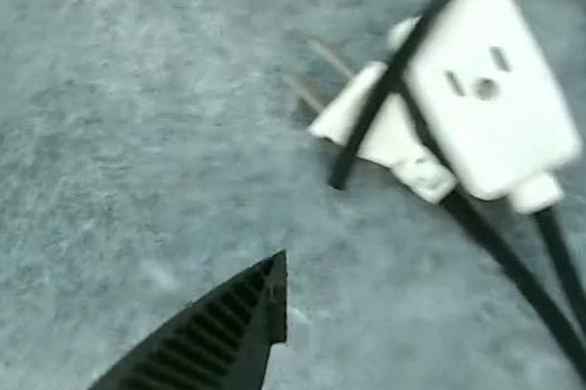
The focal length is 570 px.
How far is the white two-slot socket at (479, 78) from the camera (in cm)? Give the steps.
Real size: about 4.6 cm
Edge pixels: (444, 12), (532, 179)
Apparent size = sqrt((532 - 444)^2 + (179 - 12)^2) = 189 px
Depth = focal length * real size / apparent size = 570 * 4.6 / 189 = 13.9 cm
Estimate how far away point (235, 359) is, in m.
0.099
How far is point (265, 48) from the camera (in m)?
0.162
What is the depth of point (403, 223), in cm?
15.8
